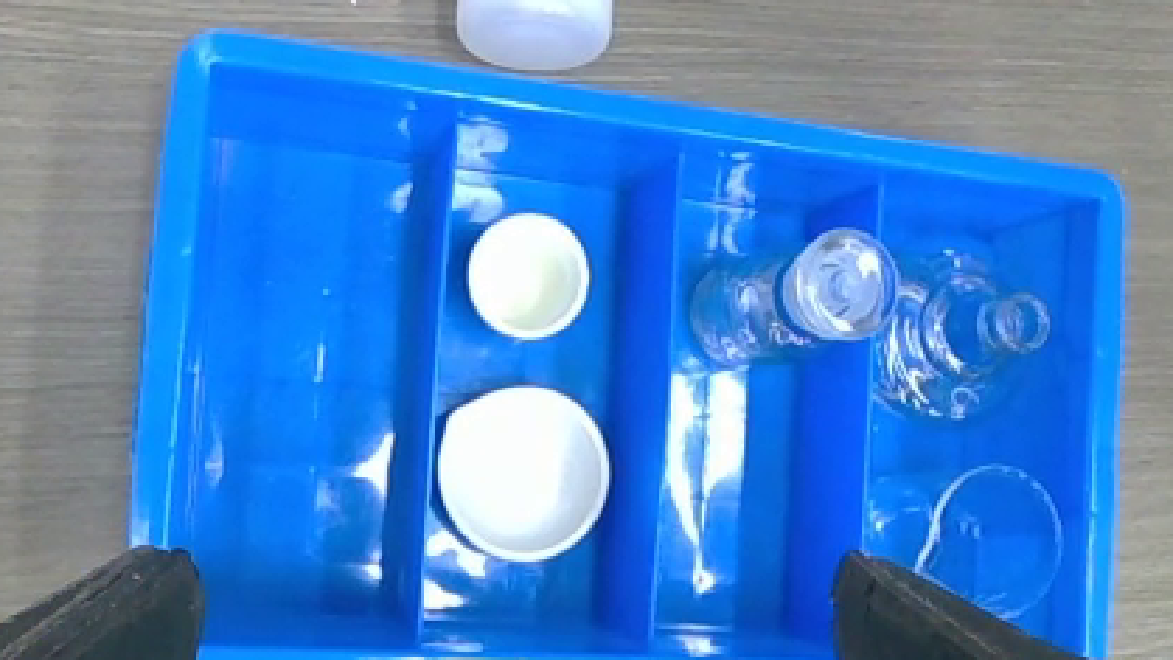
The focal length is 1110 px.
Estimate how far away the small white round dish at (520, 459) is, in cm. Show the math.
Physical size ≈ 6.6 cm
Edge pixels: (496, 391), (551, 556)
Size in pixels = √((551 - 496)² + (556 - 391)²) = 174 px
Distance from the camera = focal length × physical size / size in pixels = 1110 × 6.6 / 174 = 42.1 cm
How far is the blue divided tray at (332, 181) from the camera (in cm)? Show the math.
Physical size ≈ 34.6 cm
Edge pixels: (143, 353), (1114, 392)
Size in pixels = √((1114 - 143)² + (392 - 353)²) = 972 px
Distance from the camera = focal length × physical size / size in pixels = 1110 × 34.6 / 972 = 39.5 cm
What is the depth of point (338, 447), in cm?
42.3
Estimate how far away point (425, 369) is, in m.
0.39
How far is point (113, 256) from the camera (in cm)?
40.8
